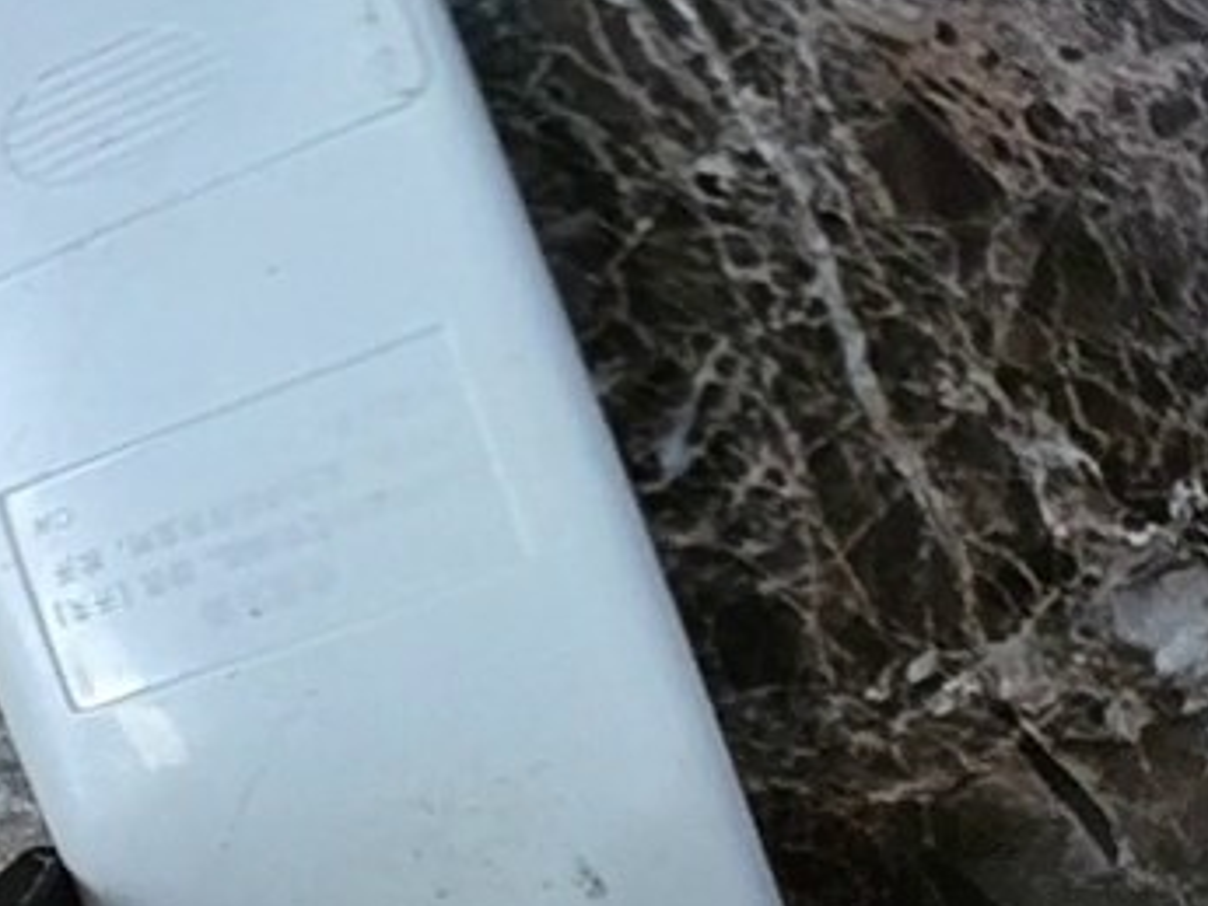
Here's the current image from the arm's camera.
Width of the rectangular label please. (Unit: inches)
Answer: 0.7 inches
Could you tell me how far apart the rectangular label seen at [253, 529] and the white remote control seen at [348, 680] really are in inches?
Answer: 0.5 inches
